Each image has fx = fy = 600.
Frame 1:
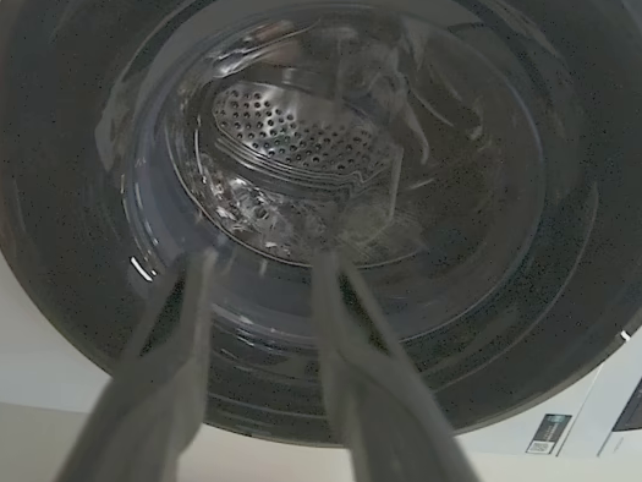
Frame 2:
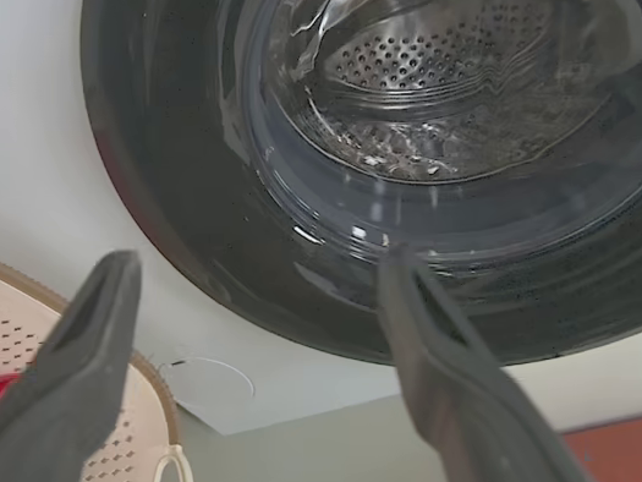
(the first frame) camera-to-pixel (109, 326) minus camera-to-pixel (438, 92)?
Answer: Pixel (109, 326) is farther by 104 mm.
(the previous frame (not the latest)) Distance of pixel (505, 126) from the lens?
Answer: I'd estimate 414 mm.
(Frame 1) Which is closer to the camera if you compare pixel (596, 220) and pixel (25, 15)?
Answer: Pixel (25, 15) is closer.
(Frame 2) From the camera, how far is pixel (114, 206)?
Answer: 494 mm from the camera.
